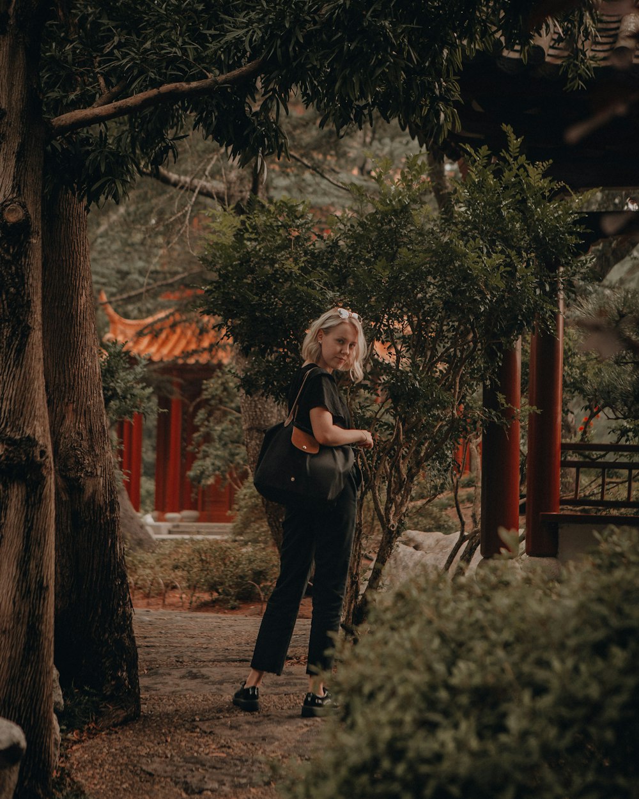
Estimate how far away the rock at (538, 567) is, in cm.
602.0
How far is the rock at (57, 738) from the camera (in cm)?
325.6
